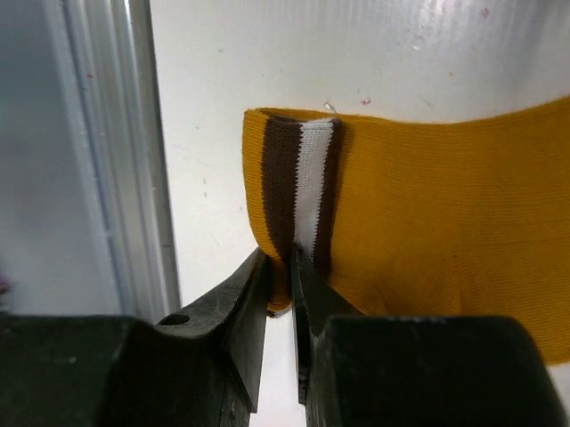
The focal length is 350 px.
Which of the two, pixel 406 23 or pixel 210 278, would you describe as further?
pixel 210 278

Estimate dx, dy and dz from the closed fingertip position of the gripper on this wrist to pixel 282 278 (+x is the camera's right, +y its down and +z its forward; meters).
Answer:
(0.002, 0.008, -0.011)

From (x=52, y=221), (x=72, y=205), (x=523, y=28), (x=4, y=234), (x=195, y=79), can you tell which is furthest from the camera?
(x=4, y=234)

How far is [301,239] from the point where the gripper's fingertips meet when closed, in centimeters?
1.4

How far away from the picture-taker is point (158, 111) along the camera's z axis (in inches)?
7.95

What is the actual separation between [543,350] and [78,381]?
134mm

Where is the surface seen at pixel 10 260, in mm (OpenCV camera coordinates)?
(-408, 70, 500)

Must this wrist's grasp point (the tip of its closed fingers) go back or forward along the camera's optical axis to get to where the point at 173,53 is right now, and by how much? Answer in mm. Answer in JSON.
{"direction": "forward", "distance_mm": 29}

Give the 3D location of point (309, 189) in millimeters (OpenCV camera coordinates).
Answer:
(6, -9, 132)

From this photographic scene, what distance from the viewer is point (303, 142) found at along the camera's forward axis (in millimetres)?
123

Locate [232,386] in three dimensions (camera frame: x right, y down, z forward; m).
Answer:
(-0.012, 0.035, 0.069)

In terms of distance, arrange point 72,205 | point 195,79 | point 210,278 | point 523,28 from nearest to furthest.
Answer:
1. point 523,28
2. point 195,79
3. point 210,278
4. point 72,205

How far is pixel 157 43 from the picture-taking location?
183mm

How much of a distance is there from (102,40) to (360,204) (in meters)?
0.18

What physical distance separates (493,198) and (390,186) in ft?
0.11

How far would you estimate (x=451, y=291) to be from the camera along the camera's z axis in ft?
0.41

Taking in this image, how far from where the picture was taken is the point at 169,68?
0.18m

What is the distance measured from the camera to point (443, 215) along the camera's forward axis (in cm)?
12.0

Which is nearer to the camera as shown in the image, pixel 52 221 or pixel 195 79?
pixel 195 79

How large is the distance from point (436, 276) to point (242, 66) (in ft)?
0.39

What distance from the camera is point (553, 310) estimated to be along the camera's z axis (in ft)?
0.36

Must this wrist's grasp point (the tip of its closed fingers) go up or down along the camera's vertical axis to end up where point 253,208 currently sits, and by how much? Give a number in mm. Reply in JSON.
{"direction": "up", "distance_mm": 20}

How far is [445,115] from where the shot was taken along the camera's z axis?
0.11 metres

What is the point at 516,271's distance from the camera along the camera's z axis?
0.11m

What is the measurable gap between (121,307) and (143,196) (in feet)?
0.42

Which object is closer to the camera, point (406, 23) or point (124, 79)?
point (406, 23)

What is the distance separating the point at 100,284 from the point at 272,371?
19.9 cm
